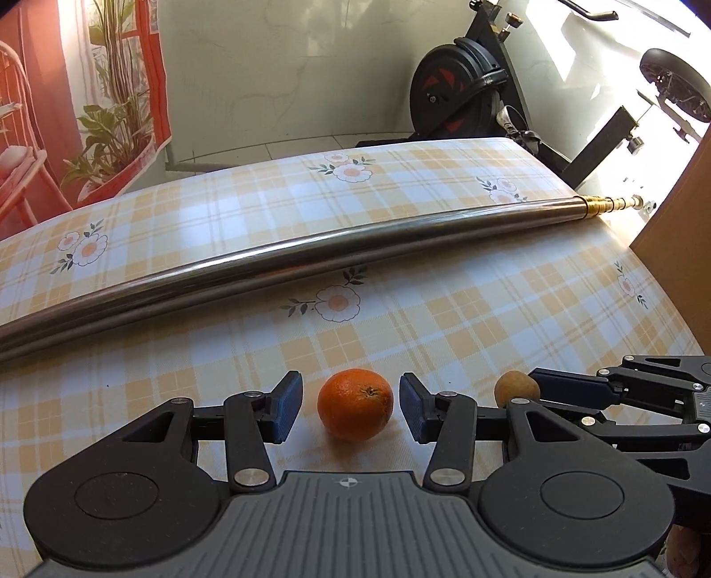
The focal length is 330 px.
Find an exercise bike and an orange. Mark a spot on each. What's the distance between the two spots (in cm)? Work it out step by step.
Exercise bike: pixel (465, 89), depth ≈ 86.6 cm
Orange: pixel (354, 406), depth ≈ 13.2 cm
Difference across the image ≈ 81.6 cm
Depth difference = 86.6 − 13.2 = 73.4 cm
Distance = √(difference across the image² + depth difference²) = √(81.6² + 73.4²) = 109.8 cm
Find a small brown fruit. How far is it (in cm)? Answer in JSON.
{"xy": [514, 384], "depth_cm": 16.9}
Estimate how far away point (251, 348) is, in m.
0.183
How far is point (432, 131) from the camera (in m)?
1.095
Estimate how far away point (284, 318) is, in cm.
19.9
